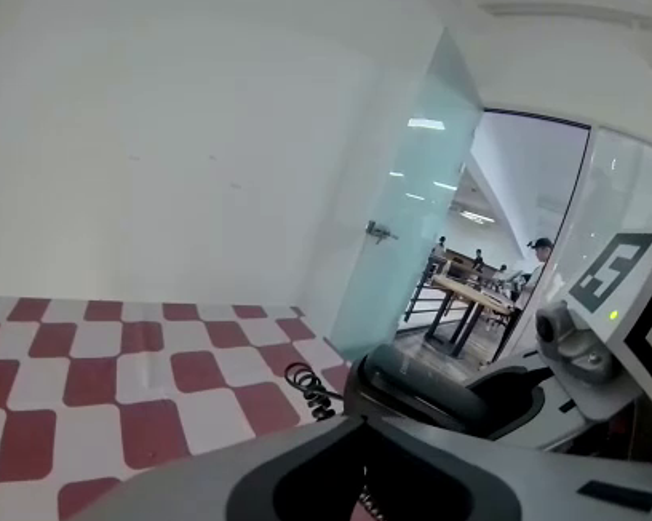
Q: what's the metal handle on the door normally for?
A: It's used for pulling or pushing the door open and closed.
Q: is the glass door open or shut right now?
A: The glass door is open.
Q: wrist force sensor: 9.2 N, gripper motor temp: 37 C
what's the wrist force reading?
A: The wrist force sensor reads 9.2 N.
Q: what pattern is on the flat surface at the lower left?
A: It has a red and white checkered pattern.
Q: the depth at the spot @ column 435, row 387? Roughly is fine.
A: The depth is 0.1 m.
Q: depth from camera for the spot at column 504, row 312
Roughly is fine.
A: About 2.1 m.
